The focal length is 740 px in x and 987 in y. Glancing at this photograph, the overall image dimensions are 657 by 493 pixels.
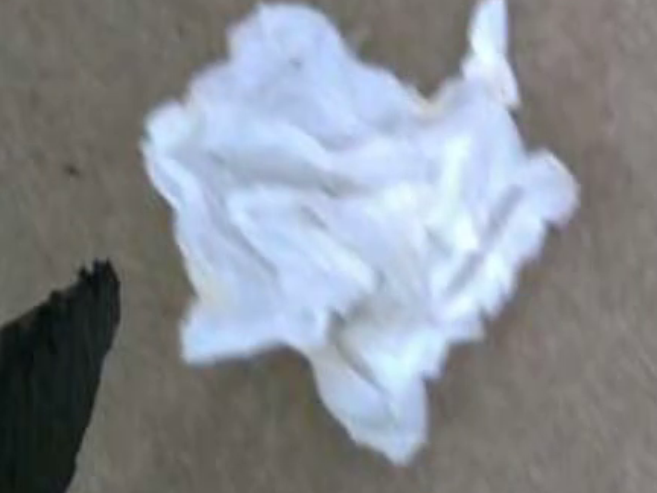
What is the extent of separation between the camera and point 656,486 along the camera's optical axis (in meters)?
0.201

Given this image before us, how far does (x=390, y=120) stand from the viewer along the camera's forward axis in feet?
0.675

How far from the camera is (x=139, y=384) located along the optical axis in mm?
207

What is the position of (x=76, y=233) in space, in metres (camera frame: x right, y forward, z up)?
(-0.070, 0.212, 0.002)

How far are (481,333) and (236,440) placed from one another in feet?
0.236

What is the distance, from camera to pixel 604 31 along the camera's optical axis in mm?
216

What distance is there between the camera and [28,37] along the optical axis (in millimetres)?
219

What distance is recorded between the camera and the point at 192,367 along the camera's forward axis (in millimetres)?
207

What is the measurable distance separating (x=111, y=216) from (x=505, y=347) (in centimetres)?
11.4

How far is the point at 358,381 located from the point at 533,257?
5.7 cm

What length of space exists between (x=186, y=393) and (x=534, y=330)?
0.098 metres

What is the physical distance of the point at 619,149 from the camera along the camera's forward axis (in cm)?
21.1

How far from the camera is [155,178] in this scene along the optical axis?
198mm

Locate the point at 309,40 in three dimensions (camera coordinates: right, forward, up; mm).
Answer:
(-5, 209, 43)

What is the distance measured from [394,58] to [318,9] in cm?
2.5

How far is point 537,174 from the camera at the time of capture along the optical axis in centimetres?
20.1

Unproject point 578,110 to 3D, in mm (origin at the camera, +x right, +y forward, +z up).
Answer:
(73, 213, 29)
